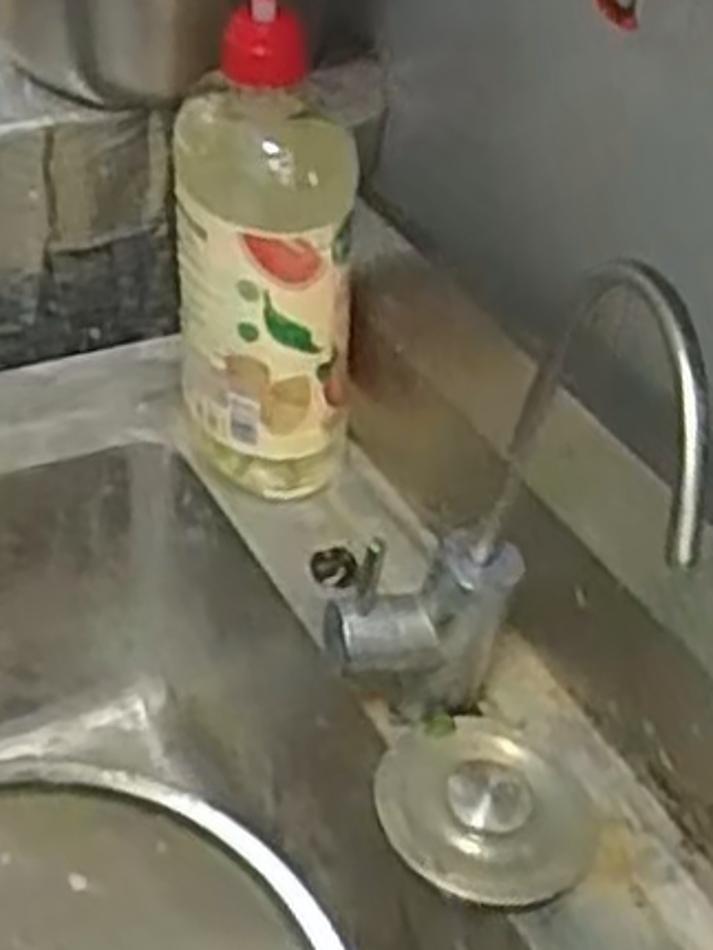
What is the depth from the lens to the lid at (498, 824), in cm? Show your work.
Opposite edges: (376, 812), (596, 813)
Actual span across the view ≈ 8.8 cm
Span in pixels = √((596 − 376)² + (813 − 812)²) = 220 px
Focal length ≈ 1430 px
Depth = focal length × actual span ÷ span in pixels = 1430 × 8.8 ÷ 220 = 57.2 cm
